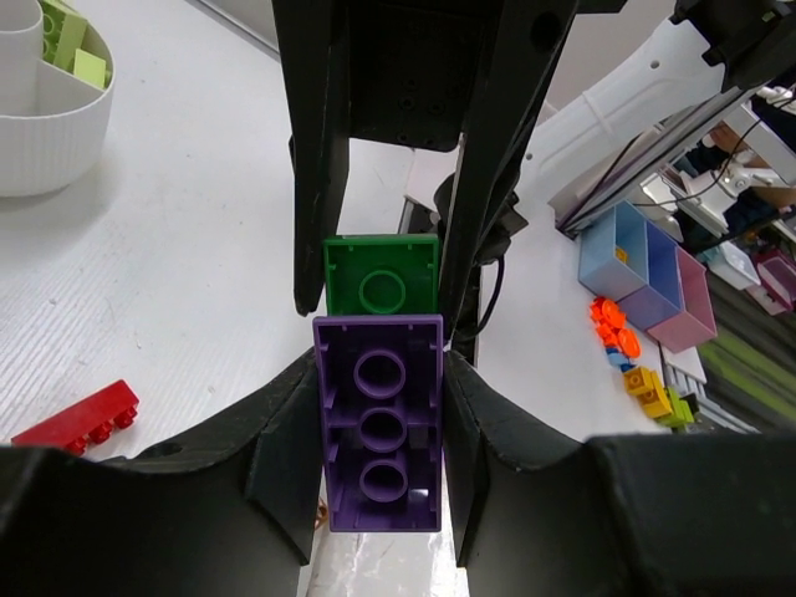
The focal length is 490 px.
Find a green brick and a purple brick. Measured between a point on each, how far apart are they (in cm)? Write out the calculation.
Green brick: pixel (382, 274), depth ≈ 13.5 cm
Purple brick: pixel (379, 363), depth ≈ 13.2 cm
Offset in the image plane ≈ 2.4 cm
Depth offset = 13.5 - 13.2 = 0.3 cm
Total distance = √(offset in the image plane² + depth offset²) = √(2.4² + 0.3²) = 2.4 cm
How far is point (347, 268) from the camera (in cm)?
13.7
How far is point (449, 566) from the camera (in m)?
0.40
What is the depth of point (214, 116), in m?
0.52
